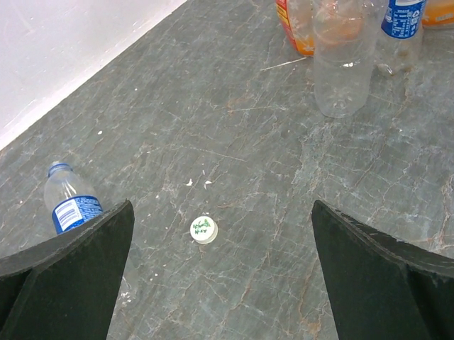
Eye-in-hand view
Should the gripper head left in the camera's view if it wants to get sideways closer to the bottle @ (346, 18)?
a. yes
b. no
b.
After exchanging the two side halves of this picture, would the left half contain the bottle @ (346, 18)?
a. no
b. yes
b.
